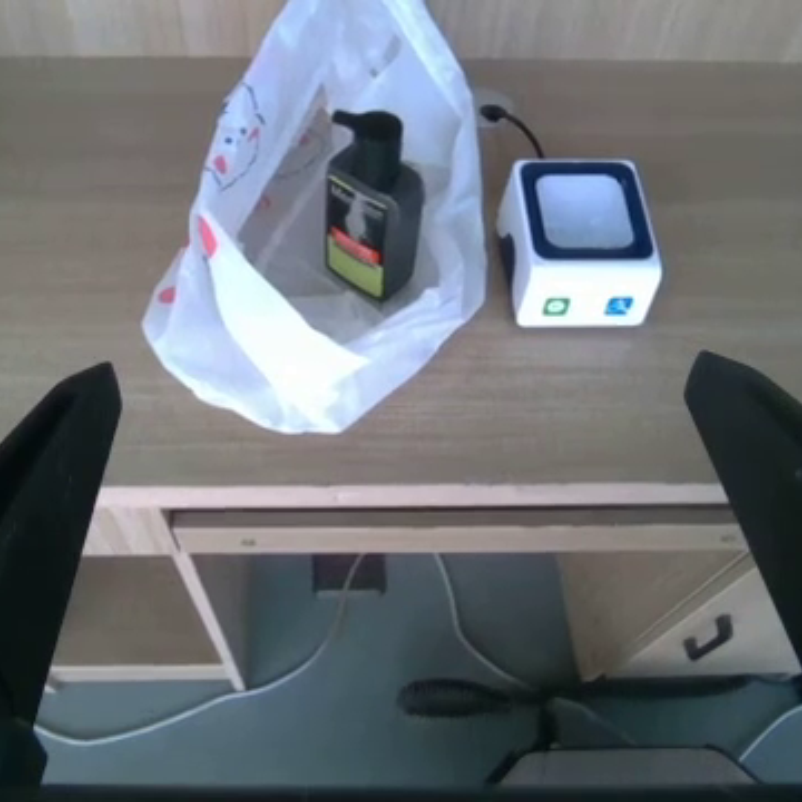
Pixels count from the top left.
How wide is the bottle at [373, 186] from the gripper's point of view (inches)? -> Somewhere near 2.4in.
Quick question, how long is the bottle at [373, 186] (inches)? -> 4.9in, roughly.
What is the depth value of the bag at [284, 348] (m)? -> Estimated at 0.401m.
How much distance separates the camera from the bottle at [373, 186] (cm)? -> The camera is 44.4cm from the bottle at [373, 186].
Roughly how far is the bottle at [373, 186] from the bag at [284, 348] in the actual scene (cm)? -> Roughly 12.2cm.
